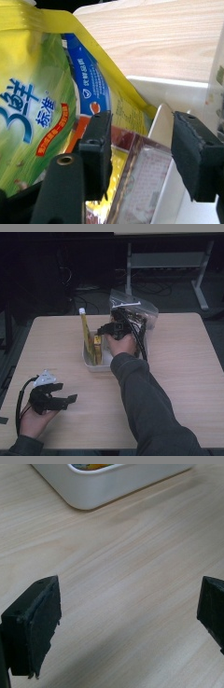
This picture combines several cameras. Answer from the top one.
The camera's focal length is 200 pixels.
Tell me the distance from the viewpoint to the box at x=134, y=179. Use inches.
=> 4.7 in
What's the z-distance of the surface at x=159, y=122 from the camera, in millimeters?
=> 179 mm
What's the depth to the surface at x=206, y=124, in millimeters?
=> 143 mm
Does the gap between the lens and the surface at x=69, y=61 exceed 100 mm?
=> yes
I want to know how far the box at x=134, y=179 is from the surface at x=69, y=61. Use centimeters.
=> 8.5 cm
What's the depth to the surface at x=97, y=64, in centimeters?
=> 15.3 cm
